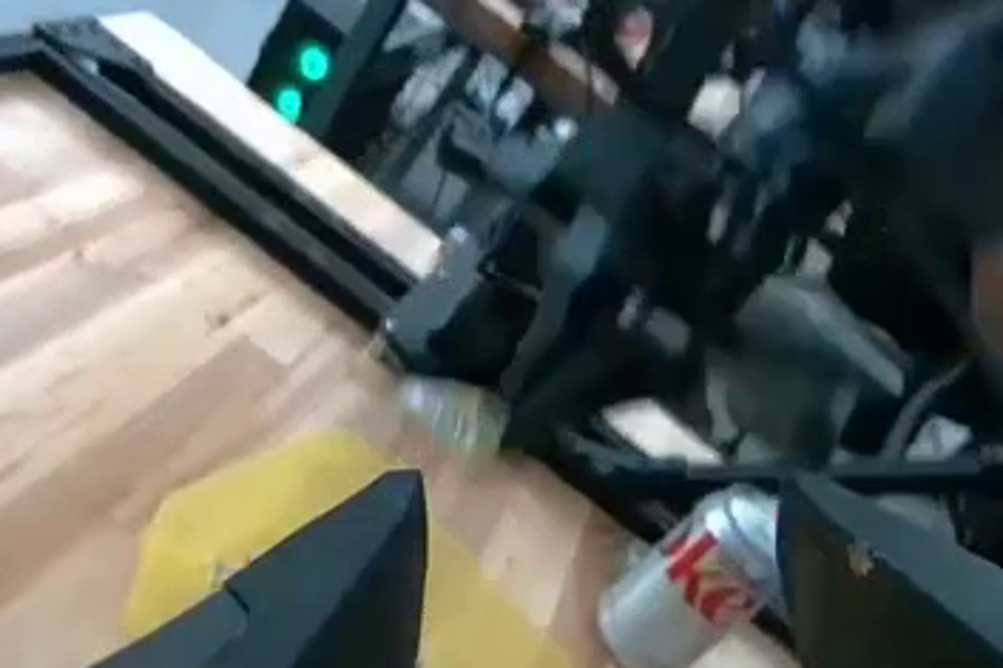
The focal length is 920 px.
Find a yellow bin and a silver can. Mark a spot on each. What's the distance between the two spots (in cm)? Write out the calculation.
Yellow bin: at (242, 507), depth: about 42.7 cm
Silver can: at (697, 584), depth: about 51.3 cm
Offset across the image: about 23.4 cm
Depth offset = 51.3 - 42.7 = 8.6 cm
Total distance = sqrt(offset across the image^2 + depth offset^2) = sqrt(23.4^2 + 8.6^2) = 24.9 cm
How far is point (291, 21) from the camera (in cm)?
212.0
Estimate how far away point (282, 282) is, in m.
0.638
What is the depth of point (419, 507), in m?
0.096
